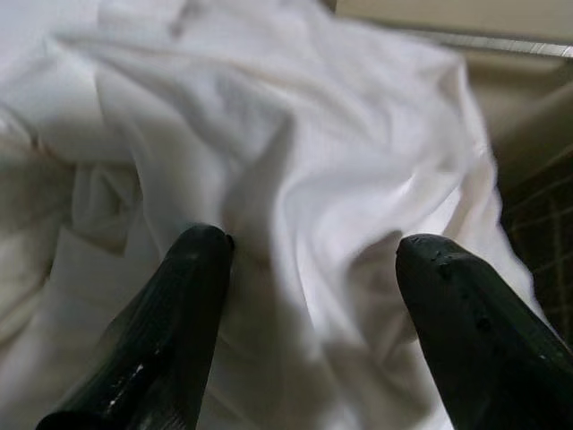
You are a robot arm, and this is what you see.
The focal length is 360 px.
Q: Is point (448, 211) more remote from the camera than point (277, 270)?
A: yes
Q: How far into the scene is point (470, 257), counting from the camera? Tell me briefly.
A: About 78 mm from the camera.
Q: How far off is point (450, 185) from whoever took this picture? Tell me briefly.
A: Roughly 127 mm.
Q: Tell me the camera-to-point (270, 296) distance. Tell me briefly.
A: It's roughly 88 mm from the lens.
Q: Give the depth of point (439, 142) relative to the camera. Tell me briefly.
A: Estimated at 138 mm.
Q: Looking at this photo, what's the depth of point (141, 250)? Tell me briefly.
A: Point (141, 250) sits about 112 mm away.
